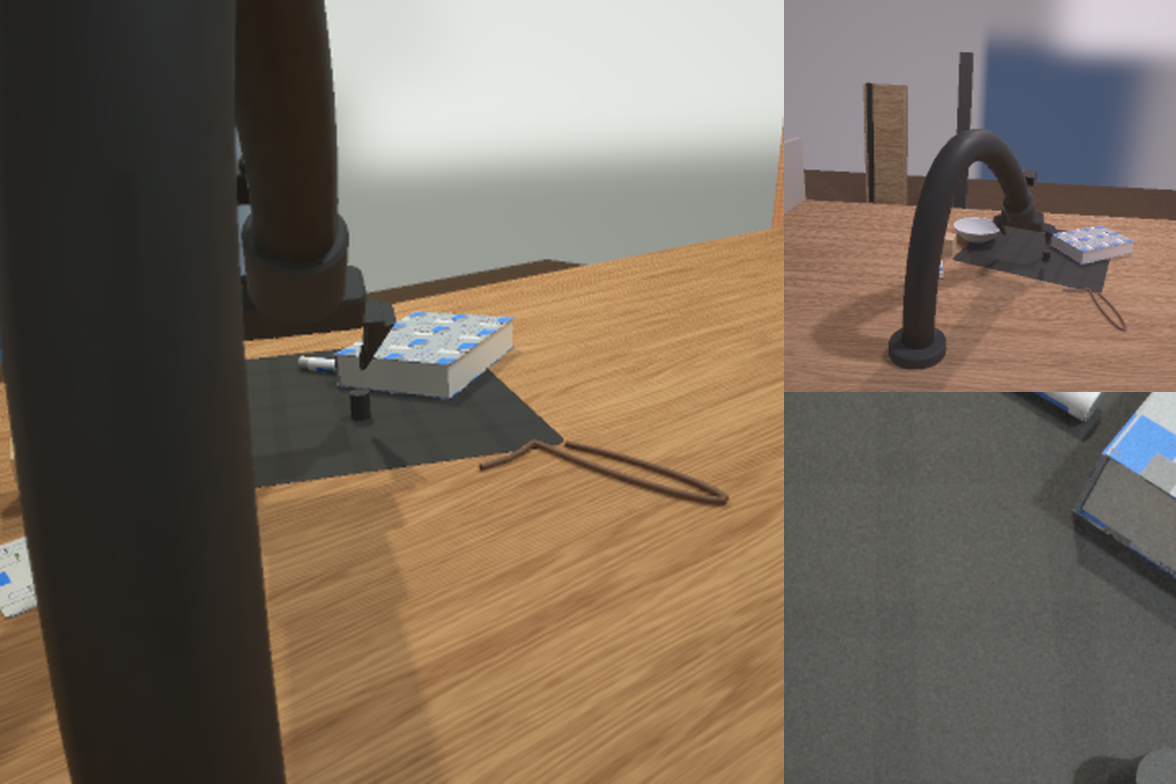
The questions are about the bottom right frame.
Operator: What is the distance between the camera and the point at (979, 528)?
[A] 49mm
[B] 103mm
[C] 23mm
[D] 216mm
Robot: D
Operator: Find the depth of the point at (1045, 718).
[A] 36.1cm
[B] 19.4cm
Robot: B
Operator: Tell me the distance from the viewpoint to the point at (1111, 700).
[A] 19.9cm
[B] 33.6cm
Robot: A
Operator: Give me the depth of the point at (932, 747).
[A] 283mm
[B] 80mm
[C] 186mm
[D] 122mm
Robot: C
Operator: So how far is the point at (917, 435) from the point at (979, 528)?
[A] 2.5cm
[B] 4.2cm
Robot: B
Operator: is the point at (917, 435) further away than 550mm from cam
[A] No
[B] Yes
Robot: A
